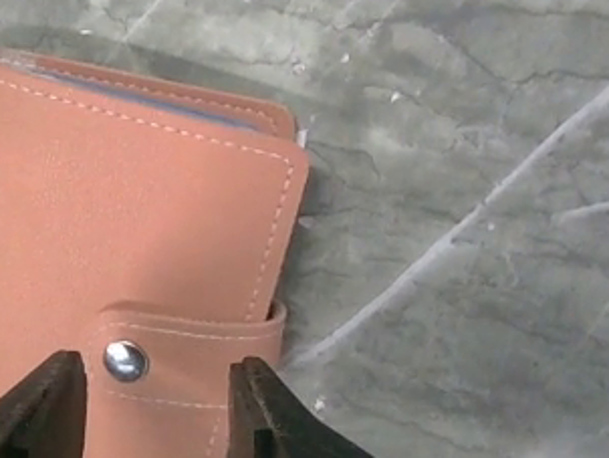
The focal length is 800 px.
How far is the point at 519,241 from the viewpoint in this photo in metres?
0.172

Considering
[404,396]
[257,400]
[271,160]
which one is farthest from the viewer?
[404,396]

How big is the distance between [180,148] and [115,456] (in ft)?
0.235

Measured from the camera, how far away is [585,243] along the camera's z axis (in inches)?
6.71

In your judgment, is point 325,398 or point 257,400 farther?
point 325,398

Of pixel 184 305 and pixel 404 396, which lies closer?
pixel 184 305

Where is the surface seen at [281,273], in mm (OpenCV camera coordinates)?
(-6, 10, 179)

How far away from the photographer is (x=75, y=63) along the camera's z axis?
0.169 metres

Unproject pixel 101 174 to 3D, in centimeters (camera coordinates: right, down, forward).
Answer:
(-4.1, -1.1, 15.6)

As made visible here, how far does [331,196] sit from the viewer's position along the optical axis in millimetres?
173

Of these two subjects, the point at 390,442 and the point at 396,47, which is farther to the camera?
the point at 390,442

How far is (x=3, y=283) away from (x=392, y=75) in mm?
92

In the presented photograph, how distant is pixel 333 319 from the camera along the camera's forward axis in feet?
0.590

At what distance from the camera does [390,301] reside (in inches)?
7.00

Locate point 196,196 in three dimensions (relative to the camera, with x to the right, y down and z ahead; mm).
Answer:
(-21, -6, 156)

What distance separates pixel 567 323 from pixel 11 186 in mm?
120

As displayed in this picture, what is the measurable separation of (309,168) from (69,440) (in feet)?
0.248

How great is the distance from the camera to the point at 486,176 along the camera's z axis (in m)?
0.169

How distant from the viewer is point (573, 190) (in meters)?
0.168

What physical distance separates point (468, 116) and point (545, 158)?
0.017 m

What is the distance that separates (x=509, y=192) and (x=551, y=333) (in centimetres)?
3.2

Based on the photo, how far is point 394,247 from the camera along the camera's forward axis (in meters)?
0.175

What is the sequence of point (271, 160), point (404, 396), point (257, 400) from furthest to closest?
point (404, 396) → point (271, 160) → point (257, 400)
